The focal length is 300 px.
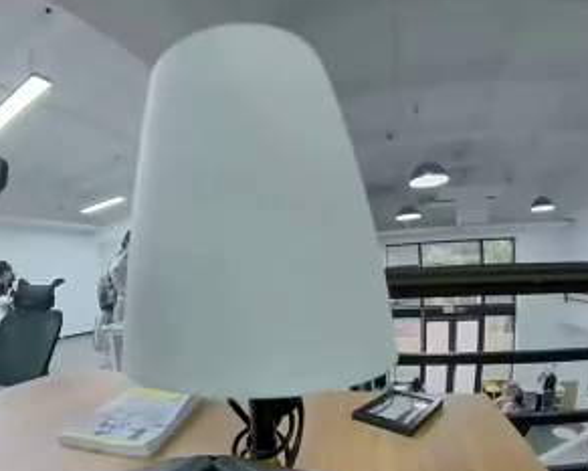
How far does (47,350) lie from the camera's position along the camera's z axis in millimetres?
913

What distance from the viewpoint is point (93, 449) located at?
0.336m

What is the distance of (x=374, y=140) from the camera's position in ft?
17.421

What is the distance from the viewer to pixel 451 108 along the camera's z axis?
173.59 inches

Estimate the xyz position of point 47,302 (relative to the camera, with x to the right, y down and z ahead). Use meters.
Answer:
(-1.095, 0.248, 1.065)

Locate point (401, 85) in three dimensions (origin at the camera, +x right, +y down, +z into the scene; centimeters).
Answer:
(141.3, -196.1, 401.5)

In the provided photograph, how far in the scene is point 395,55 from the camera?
3496mm

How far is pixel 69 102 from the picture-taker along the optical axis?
3253mm

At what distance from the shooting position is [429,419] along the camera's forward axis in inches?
18.32

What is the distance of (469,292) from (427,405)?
351 mm

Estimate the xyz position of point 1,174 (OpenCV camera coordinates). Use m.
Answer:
(-0.188, -0.054, 0.150)

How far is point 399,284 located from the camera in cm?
76.3

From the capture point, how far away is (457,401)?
0.533m
